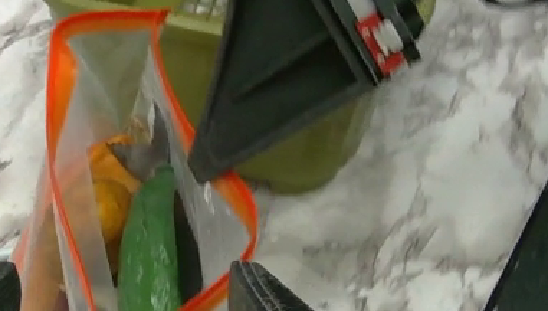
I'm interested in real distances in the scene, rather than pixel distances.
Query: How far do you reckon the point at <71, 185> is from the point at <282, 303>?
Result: 6.3 inches.
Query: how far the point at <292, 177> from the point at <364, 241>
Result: 2.9 inches.
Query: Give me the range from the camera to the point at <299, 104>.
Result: 9.6 inches.
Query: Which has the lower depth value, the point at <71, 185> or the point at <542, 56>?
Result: The point at <71, 185>.
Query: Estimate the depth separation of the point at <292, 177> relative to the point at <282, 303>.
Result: 14.7 inches.
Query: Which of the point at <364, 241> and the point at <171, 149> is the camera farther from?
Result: The point at <364, 241>.
